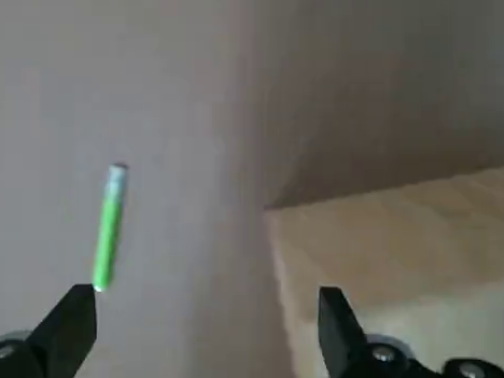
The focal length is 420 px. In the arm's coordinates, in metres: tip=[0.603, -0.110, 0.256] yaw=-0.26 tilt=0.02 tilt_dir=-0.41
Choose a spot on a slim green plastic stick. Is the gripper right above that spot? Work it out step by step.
Slim green plastic stick: pixel (111, 213)
Going straight down, the gripper lands at: (221, 178)
Gap right in the image ≈ -0.109 m
Gap up in the image ≈ -0.034 m
Image right, in the arm's axes = (cos(yaw), sin(yaw)) = (cos(-0.26), sin(-0.26)) = (0.966, -0.257)
Image up, in the arm's axes = (-sin(yaw), cos(yaw)) = (0.257, 0.966)
Move = gap right × image right + gap up × image up = -0.109 × (0.966, -0.257) + (-0.034) × (0.257, 0.966) = (-0.114, -0.005) m
Goal = tip + move = (0.603, -0.110) + (-0.114, -0.005) = (0.489, -0.115) m
Distance to move = √((-0.114)² + (-0.005)²) = 0.114 m
Lined up (within 0.02 m)? 0.114 ≥ 0.02, so no
